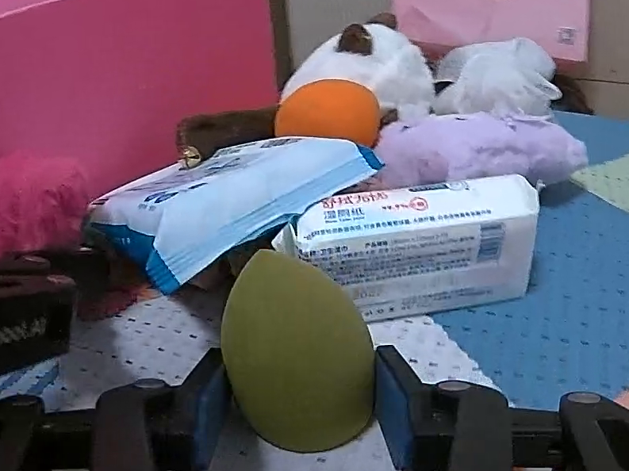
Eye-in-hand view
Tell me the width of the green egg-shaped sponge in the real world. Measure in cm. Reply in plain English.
That'd be about 3.5 centimetres.

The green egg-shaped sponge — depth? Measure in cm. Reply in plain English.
12.9 centimetres, roughly.

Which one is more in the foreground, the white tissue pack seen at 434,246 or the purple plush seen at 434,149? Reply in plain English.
The white tissue pack.

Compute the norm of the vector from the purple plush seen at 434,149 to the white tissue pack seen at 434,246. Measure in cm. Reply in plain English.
About 4.8 centimetres.

